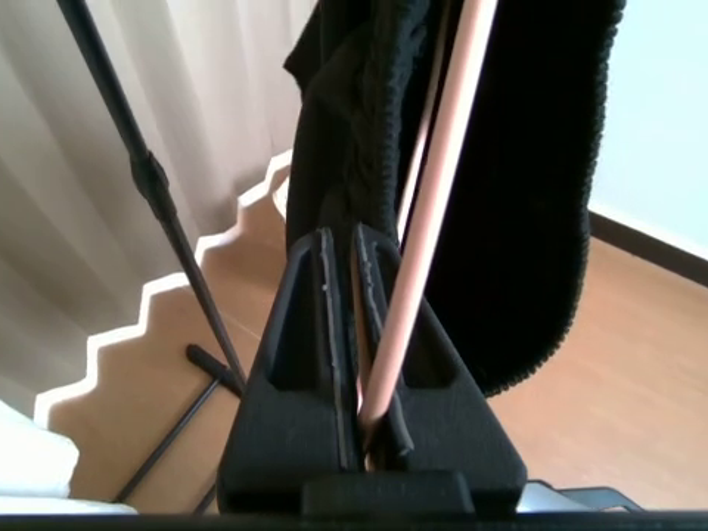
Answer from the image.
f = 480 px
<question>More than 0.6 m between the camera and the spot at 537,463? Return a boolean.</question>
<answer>true</answer>
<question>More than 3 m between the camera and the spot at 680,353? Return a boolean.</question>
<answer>false</answer>
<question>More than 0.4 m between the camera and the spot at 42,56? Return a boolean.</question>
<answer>true</answer>
